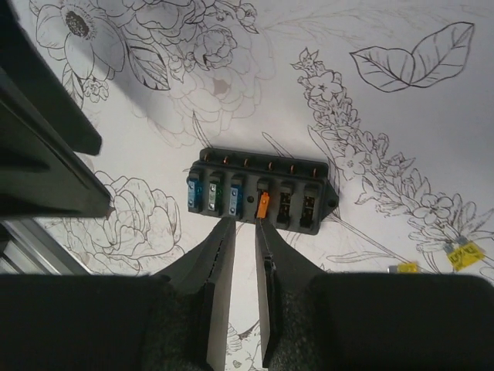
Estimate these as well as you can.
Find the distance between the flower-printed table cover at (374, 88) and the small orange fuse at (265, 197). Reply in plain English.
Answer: Approximately 98 mm.
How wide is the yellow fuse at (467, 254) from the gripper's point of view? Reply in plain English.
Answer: Around 13 mm, I'd say.
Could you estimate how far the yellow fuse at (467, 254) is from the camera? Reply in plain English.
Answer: About 198 mm from the camera.
